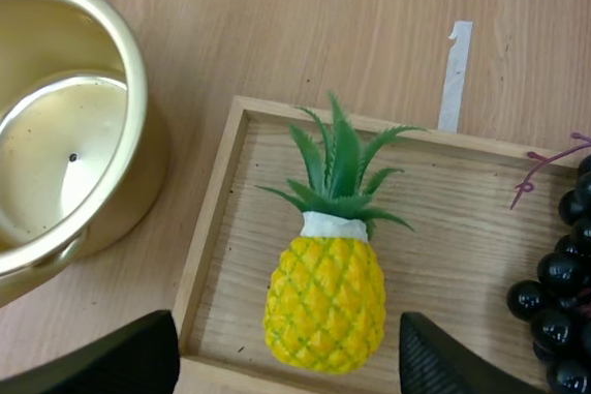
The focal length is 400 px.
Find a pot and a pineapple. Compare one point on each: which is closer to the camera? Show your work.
Pot: pixel (84, 140), depth ≈ 26.8 cm
Pineapple: pixel (324, 315), depth ≈ 16.9 cm
Compare the depths: 16.9 < 26.8
Closer to the camera: pineapple
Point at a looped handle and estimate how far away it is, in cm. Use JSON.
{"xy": [14, 284], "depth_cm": 17.4}
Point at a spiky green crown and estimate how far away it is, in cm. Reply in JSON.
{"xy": [334, 193], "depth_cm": 19.2}
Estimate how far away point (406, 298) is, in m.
0.22
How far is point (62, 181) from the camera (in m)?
0.26
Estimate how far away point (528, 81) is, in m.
0.26
